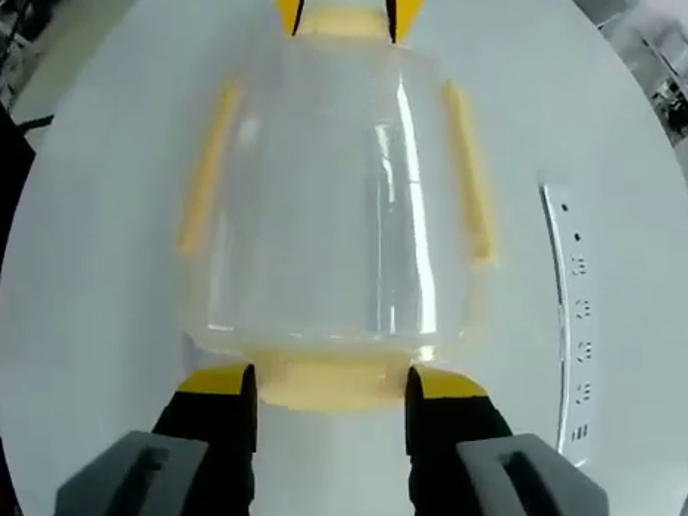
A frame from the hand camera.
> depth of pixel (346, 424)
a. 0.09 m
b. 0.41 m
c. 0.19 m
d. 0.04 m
c. 0.19 m
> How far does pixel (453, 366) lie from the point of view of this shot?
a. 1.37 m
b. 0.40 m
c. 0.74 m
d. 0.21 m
d. 0.21 m
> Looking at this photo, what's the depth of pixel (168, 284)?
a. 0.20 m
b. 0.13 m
a. 0.20 m
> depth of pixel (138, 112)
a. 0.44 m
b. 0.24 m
b. 0.24 m
